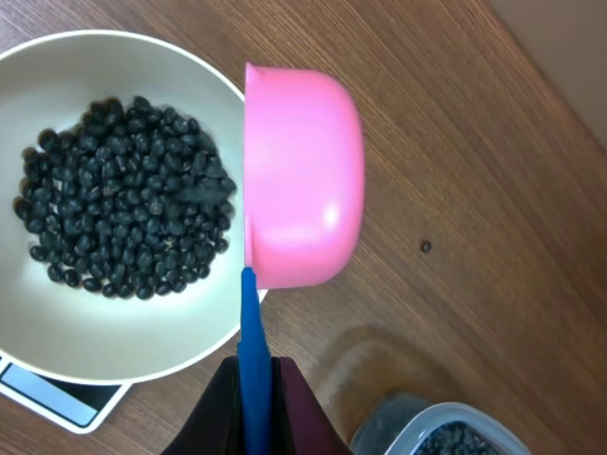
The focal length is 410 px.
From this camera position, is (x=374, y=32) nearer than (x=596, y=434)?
Yes

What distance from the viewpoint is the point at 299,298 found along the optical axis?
335 millimetres

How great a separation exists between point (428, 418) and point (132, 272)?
0.759 ft

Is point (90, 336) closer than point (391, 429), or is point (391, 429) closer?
point (90, 336)

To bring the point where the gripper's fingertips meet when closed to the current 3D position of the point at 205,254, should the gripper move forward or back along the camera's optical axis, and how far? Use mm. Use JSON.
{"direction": "forward", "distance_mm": 155}

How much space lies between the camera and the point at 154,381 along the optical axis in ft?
0.978

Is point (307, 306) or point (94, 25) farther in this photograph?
point (307, 306)

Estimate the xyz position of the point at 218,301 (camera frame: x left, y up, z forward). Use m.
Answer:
(0.051, -0.044, 0.239)

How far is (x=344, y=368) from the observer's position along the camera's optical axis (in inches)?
14.01

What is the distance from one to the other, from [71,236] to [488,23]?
1.255ft

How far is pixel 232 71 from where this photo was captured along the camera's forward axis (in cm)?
30.0

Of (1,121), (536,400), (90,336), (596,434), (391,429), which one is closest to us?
(1,121)

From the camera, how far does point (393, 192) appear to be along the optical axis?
1.176ft

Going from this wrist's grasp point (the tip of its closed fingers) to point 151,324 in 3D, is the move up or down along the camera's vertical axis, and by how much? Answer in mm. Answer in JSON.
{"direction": "down", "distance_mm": 24}

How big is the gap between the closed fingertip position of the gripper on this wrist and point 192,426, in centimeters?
3.4

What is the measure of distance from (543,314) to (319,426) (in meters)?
0.439

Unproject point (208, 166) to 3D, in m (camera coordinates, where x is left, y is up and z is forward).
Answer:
(0.058, 0.037, 0.243)

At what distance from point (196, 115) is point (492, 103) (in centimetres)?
28.1

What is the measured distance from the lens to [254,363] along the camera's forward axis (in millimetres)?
76

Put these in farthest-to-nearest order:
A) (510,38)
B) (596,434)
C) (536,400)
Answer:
1. (596,434)
2. (536,400)
3. (510,38)

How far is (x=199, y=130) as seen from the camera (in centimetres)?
24.0

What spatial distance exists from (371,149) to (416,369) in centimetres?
20.2

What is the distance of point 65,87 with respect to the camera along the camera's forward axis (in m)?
0.205

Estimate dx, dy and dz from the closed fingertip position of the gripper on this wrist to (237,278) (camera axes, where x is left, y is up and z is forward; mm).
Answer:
(29, 5, 144)

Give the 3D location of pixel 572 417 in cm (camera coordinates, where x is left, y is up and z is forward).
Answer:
(-28.0, -20.0, 45.9)

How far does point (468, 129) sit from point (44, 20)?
34.4 centimetres

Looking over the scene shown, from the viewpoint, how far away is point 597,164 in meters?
0.440
